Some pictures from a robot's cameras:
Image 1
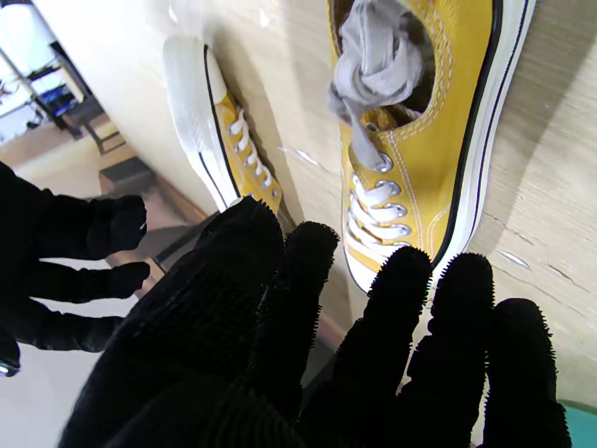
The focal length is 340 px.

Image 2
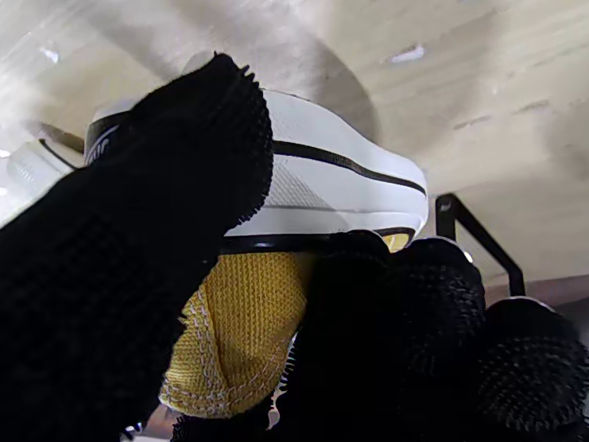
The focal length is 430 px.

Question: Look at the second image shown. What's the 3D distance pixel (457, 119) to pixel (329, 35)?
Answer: 101 mm

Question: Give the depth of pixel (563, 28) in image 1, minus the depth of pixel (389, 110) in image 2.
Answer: -159 mm

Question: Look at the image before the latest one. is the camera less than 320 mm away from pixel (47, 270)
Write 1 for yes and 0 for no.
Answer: 1

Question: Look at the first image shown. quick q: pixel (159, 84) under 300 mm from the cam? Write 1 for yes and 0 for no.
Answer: 0

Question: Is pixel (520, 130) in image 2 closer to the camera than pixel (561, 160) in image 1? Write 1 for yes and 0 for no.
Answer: 0

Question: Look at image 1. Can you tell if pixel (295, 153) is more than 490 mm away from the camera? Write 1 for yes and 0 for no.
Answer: 0

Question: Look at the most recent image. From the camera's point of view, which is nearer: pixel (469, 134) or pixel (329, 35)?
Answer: pixel (329, 35)

